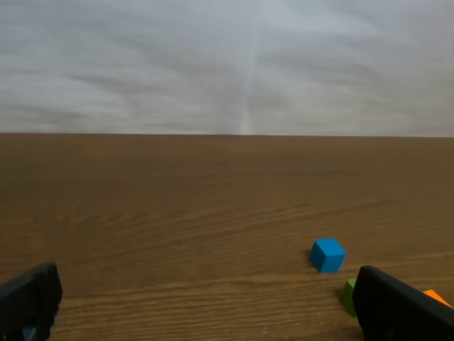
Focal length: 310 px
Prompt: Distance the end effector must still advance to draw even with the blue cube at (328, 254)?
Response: 200 millimeters or so.

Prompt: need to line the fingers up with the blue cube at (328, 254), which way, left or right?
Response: Looks like right.

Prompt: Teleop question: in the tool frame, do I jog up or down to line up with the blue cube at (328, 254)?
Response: The gripper should go down.

